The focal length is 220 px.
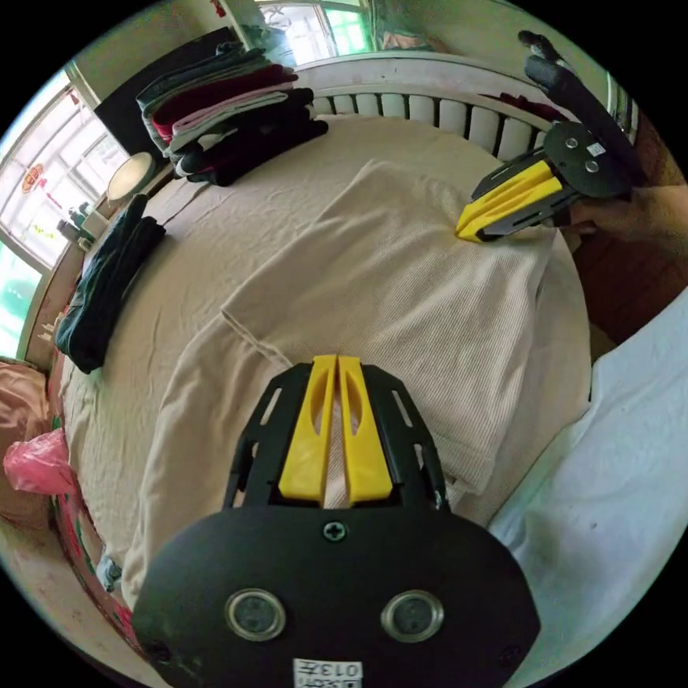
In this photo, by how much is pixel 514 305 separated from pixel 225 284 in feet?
1.023

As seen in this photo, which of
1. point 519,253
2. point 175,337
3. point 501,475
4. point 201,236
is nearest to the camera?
point 501,475

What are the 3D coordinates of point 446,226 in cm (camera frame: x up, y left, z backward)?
(13.2, -11.3, -21.4)

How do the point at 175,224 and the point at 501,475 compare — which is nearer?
the point at 501,475

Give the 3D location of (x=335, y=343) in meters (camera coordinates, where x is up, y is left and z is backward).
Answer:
(0.001, 0.007, -0.185)

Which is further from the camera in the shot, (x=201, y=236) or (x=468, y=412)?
(x=201, y=236)

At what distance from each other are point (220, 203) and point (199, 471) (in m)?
0.450

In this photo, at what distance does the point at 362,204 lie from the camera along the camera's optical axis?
0.225 m

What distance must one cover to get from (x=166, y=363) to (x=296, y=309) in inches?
7.40

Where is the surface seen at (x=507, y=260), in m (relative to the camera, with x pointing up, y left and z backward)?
(0.084, -0.159, -0.175)

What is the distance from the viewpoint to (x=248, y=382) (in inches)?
7.20

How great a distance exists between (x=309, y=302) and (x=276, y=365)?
0.067 m

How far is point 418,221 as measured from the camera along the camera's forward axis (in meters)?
0.218

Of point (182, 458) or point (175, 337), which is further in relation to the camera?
point (175, 337)

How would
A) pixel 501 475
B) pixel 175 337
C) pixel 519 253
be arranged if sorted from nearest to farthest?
1. pixel 501 475
2. pixel 519 253
3. pixel 175 337

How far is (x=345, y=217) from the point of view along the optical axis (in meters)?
0.219

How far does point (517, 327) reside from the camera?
148mm

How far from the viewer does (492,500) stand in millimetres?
118

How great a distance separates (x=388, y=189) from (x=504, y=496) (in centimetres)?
33.1

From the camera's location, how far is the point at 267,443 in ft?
0.234

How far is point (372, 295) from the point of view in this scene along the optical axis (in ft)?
0.634

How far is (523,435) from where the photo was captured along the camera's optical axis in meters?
0.130

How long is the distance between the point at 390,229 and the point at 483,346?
0.150 meters
